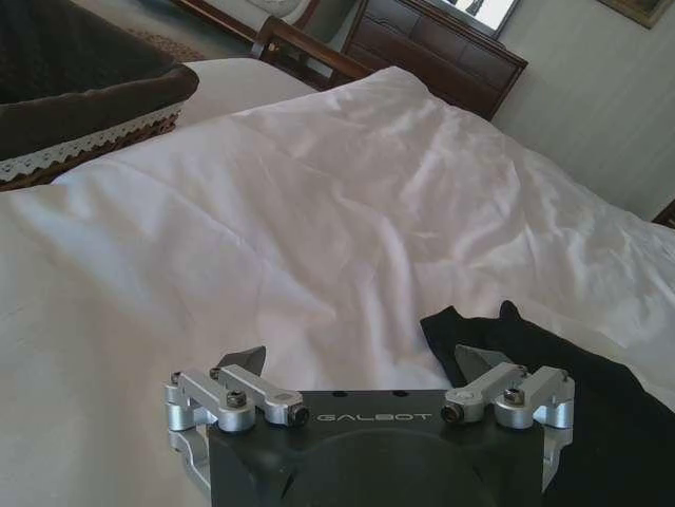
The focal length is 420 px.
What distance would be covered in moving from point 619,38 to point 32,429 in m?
3.670

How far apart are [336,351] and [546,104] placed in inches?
134.31

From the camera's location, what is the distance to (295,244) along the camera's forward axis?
0.357m

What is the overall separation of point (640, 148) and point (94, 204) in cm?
373.5

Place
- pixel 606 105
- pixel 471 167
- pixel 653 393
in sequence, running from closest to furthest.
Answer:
pixel 653 393
pixel 471 167
pixel 606 105

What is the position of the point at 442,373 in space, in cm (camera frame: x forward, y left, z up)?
(33.6, -8.3, -9.2)

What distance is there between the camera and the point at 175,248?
11.18 inches

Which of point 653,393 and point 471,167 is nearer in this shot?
point 653,393

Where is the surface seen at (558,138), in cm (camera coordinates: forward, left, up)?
(316.4, -167.2, 92.2)

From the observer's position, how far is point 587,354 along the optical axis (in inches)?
16.59

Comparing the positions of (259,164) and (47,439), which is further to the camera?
(259,164)

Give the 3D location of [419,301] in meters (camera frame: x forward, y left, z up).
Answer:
(0.399, -0.076, -0.041)

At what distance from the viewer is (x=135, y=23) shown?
8.195ft

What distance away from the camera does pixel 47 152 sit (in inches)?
12.68

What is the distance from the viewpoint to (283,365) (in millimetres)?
267

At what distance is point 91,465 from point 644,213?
394.7cm

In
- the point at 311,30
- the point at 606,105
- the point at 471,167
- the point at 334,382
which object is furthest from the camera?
the point at 606,105

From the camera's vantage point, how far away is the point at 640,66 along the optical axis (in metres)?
2.834

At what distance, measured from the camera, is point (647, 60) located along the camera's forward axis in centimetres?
281.2

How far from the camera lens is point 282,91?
132.2 centimetres

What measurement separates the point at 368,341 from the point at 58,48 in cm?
51.1

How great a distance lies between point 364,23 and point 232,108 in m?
2.148

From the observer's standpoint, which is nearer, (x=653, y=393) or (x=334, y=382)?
(x=334, y=382)
